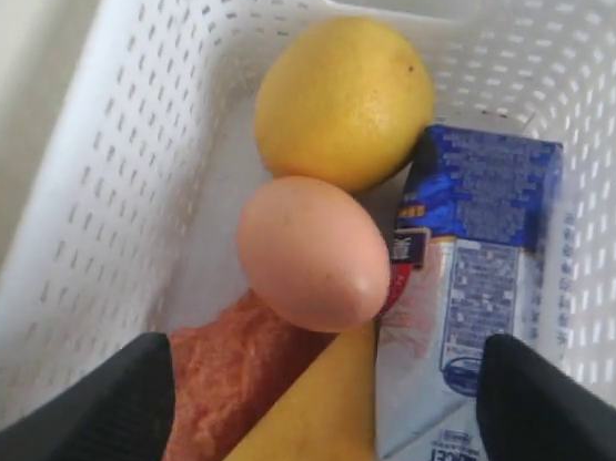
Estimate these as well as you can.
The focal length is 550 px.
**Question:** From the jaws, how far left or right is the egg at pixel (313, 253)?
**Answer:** Left 4 mm

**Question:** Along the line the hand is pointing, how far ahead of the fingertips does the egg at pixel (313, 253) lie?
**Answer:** Around 46 mm

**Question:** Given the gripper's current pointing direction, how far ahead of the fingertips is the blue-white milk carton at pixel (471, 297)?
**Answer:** Around 38 mm

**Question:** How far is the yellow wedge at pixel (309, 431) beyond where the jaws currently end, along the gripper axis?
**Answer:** Around 29 mm

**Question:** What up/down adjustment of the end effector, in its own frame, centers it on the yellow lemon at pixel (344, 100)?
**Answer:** Up 49 mm

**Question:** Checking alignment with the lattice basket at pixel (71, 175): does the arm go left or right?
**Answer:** Left

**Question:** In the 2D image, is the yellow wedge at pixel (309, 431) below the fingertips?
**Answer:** Yep

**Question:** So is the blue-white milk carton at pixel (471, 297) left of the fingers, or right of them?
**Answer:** Right

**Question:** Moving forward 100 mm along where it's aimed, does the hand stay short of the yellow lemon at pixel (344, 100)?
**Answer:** Nope

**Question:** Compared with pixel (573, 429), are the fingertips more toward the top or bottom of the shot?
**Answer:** Top

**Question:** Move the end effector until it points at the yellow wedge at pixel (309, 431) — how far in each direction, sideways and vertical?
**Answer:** Left 6 mm, down 41 mm

